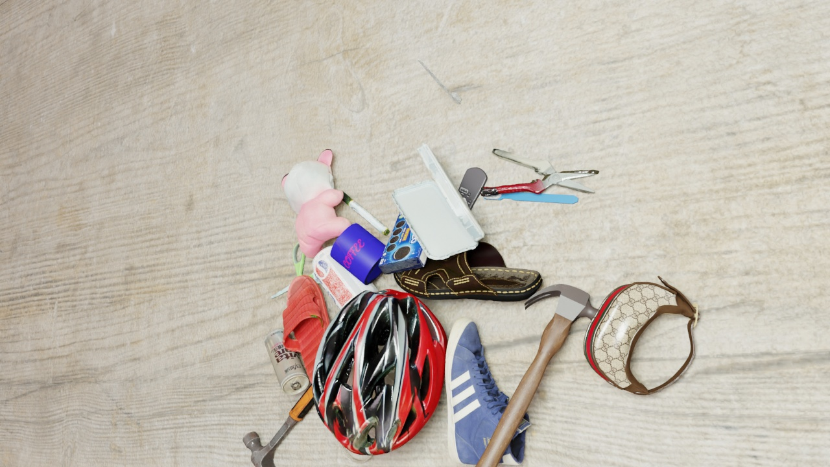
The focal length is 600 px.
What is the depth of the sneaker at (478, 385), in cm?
93.6
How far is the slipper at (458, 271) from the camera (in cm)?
99.3
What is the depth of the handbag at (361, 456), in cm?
108.0
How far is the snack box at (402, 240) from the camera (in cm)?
105.0
